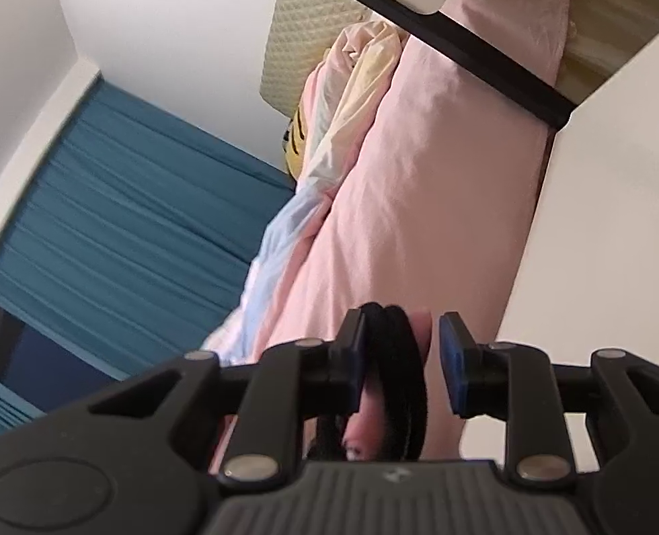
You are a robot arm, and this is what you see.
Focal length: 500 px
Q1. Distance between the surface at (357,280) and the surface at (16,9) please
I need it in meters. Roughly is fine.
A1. 3.12 m.

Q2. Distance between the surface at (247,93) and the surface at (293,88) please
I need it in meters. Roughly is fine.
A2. 0.73 m.

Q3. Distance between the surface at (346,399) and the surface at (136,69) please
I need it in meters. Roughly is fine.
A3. 3.64 m.

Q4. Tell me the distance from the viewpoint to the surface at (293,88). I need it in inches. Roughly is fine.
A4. 89 in.

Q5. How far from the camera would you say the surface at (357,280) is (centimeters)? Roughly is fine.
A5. 47 cm.

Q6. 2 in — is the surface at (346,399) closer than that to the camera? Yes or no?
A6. No.

